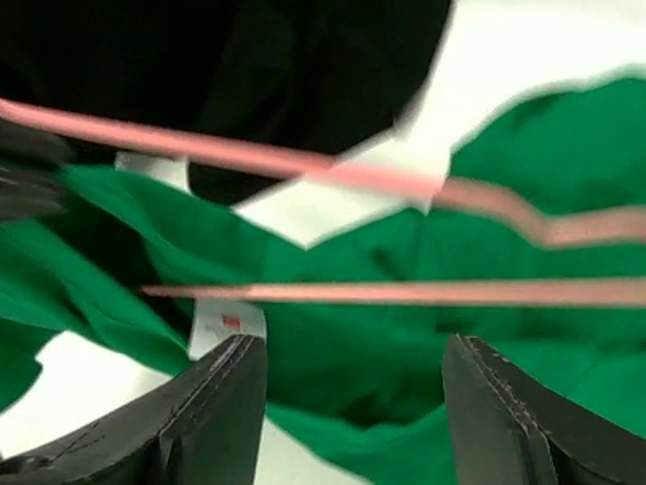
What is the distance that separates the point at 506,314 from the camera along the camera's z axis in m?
0.33

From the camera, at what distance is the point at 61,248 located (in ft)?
0.73

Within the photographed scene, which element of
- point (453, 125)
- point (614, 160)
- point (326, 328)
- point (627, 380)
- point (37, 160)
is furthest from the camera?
point (453, 125)

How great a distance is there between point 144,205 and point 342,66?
0.34 meters

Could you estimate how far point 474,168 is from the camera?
1.296 ft

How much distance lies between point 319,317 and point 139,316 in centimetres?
7.4

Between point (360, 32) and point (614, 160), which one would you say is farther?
point (360, 32)

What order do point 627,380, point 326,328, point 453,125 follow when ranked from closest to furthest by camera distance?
point 326,328 → point 627,380 → point 453,125

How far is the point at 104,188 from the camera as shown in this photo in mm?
208

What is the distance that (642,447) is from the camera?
2.99 inches

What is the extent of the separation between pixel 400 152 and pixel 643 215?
0.19 meters

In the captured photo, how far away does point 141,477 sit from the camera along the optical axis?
0.226 ft

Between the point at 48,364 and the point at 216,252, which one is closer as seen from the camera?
the point at 216,252

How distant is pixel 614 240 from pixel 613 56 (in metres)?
0.16

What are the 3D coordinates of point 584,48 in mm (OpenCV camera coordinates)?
(182, -134, 432)

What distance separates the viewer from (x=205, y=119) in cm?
54.6

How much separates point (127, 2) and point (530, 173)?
0.34m

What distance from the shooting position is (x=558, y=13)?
1.492 ft

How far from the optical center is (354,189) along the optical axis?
0.49 meters

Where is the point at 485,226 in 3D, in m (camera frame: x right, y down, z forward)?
(0.092, -0.009, 0.352)

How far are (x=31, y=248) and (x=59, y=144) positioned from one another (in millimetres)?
47

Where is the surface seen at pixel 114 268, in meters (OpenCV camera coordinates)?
(-0.077, 0.010, 0.238)

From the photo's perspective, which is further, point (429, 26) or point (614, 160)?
point (429, 26)
